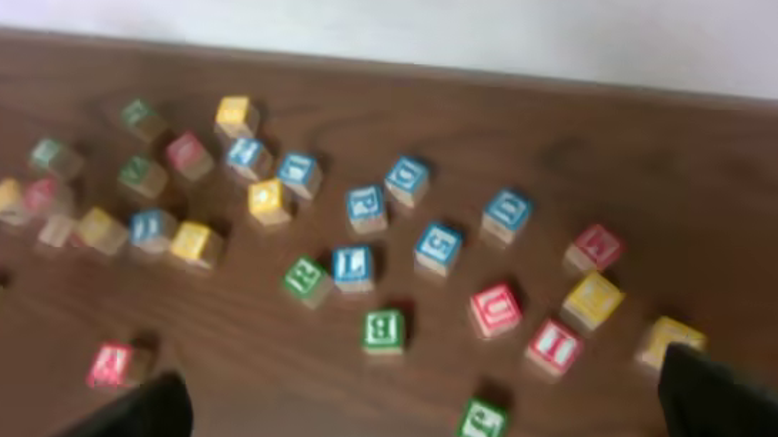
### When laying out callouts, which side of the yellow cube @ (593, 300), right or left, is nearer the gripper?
Left

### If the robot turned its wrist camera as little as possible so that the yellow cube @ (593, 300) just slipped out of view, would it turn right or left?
Left

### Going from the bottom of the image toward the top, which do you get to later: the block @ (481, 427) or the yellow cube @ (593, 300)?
The yellow cube

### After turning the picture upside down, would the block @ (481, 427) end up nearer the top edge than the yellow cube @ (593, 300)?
Yes

